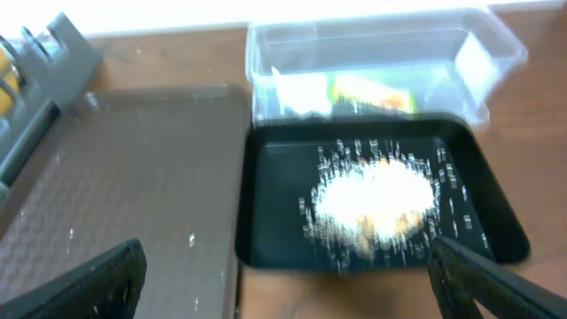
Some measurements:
TCP advance needed to reach the black tray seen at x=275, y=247: 16.9 cm
sideways move to the black tray: Left by 0.7 cm
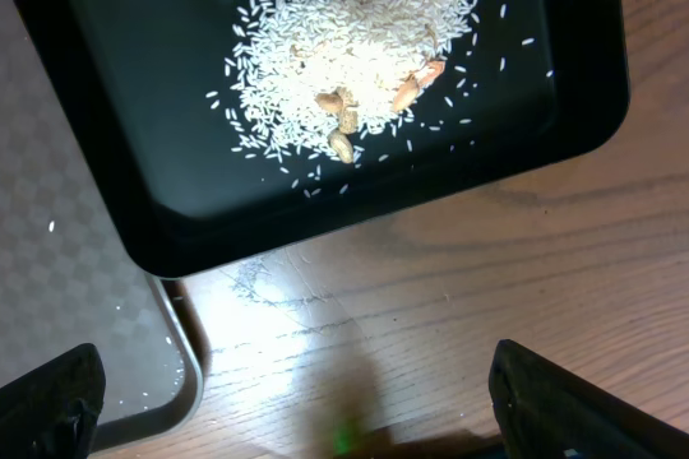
TCP advance needed to reach the black tray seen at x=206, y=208: 16.7 cm
sideways move to the black tray: Left by 5.2 cm
